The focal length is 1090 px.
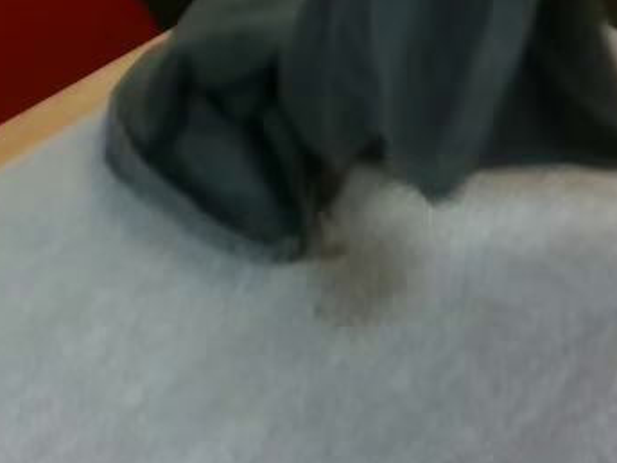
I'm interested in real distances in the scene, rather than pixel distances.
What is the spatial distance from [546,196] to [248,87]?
0.583 feet

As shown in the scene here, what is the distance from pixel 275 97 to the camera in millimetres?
623

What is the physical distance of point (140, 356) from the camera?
57.4 centimetres

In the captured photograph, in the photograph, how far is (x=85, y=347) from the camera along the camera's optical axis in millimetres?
586

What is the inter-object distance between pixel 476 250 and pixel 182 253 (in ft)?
0.550

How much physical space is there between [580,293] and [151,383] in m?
0.223

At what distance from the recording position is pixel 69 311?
0.609 metres

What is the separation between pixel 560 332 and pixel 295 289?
14.3 centimetres

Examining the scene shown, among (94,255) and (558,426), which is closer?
(558,426)

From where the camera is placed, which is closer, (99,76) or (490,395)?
(490,395)

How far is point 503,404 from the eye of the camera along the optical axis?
0.510 metres

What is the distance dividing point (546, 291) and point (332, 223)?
0.131 meters

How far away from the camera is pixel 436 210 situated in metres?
0.624

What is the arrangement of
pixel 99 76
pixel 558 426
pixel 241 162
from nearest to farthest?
pixel 558 426 < pixel 241 162 < pixel 99 76

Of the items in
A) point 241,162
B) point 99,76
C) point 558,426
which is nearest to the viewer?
point 558,426

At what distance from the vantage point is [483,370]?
1.733 feet

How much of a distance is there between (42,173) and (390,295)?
0.265m

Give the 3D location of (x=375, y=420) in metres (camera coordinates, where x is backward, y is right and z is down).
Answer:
(-0.515, 0.032, 0.090)

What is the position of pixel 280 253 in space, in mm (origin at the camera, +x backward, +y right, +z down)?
(-599, -15, 12)

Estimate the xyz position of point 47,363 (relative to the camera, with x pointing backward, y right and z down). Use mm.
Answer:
(-582, -140, 71)

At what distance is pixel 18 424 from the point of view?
1.809ft

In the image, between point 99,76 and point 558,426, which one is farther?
point 99,76

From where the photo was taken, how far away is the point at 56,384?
1.866ft
